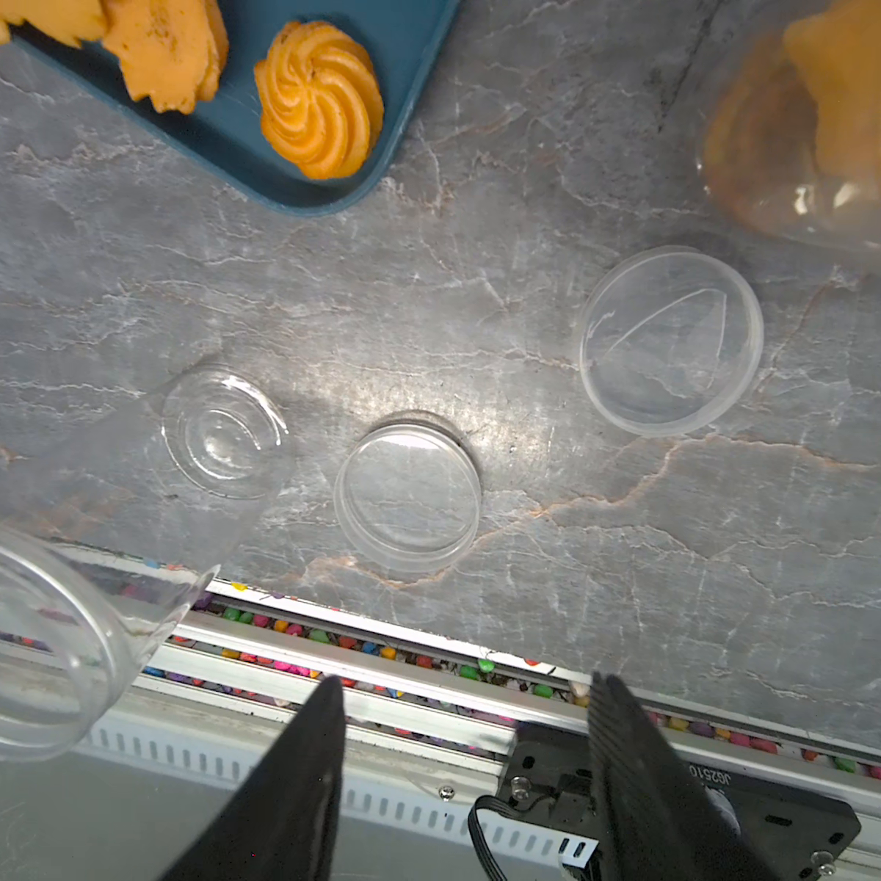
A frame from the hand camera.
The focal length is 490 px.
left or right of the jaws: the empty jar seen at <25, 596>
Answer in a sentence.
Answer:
Relative to my fingers, the empty jar seen at <25, 596> is on my left.
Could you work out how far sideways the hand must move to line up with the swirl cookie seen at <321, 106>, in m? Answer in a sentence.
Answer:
Lining my fingers up with the swirl cookie seen at <321, 106> takes a sideways move of 0.047m left.
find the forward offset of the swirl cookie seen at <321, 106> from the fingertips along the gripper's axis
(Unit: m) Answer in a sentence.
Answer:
The remaining forward travel before the fingers are even with the swirl cookie seen at <321, 106> is 0.120m.
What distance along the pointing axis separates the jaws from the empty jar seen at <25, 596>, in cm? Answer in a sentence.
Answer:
Only counting the approach direction, the empty jar seen at <25, 596> is forward of the fingertip plane by 2.5cm.
